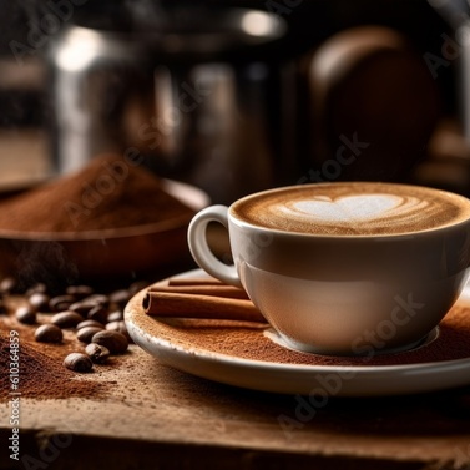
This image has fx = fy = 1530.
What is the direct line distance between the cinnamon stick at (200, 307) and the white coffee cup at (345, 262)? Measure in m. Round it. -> Around 0.08 metres.
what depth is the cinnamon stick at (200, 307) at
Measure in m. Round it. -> Close to 0.60 metres.
